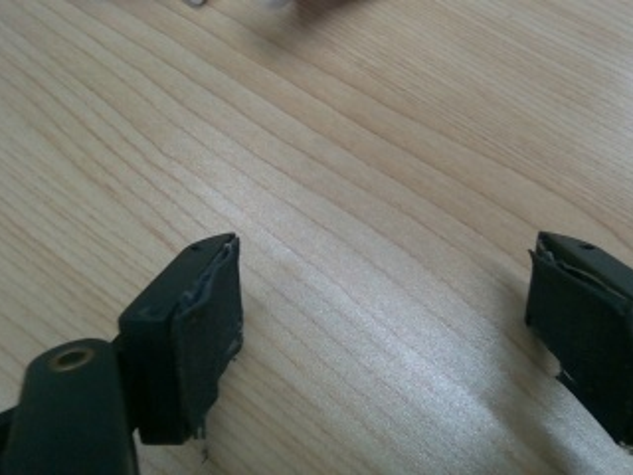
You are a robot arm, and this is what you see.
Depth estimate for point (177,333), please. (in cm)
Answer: 6.4
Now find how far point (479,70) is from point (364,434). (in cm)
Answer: 11.9
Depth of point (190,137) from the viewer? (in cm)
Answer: 13.6
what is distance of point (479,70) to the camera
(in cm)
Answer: 14.2
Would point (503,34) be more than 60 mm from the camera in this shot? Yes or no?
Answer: yes
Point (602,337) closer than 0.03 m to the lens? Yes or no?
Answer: no
